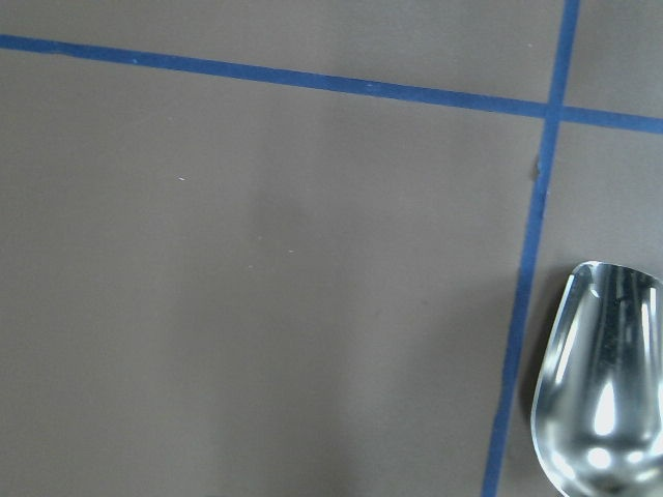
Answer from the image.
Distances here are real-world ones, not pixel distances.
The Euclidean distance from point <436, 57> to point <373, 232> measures 12.5 cm.
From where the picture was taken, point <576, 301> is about 30.4 cm away.
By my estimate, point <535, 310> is 31.7 cm from the camera.
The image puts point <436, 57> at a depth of 32.1 cm.
